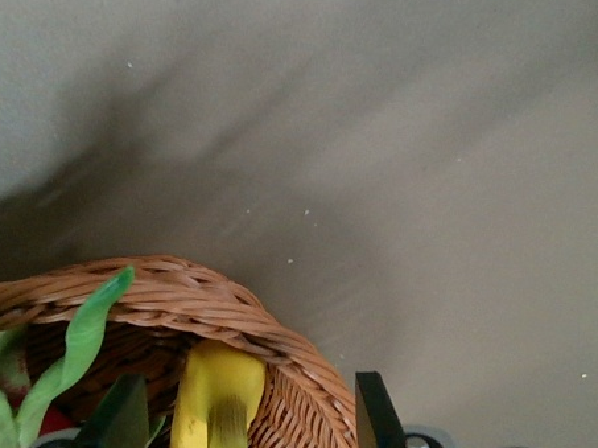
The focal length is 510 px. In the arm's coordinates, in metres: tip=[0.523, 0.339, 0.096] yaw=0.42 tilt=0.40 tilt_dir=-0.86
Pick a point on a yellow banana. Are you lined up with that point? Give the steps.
Yellow banana: pixel (221, 389)
Spot straight below the gripper: (243, 320)
Offset right in the image ≈ -0.011 m
Offset up in the image ≈ -0.024 m
Image right, in the arm's axes = (cos(yaw), sin(yaw)) = (cos(0.42), sin(0.42)) = (0.913, 0.408)
Image up, in the arm's axes = (-sin(yaw), cos(yaw)) = (-0.408, 0.913)
Move = offset right * image right + offset up * image up = -0.011 * (0.913, 0.408) + (-0.024) * (-0.408, 0.913) = (0.000, -0.026) m
New position = tip + move = (0.523, 0.339) + (0.000, -0.026) = (0.523, 0.313) m
Length of the move = sqrt(0.000^2 + (-0.026)^2) = 0.026 m
Lined up (within 0.02 m)? 0.026 >= 0.02, so no
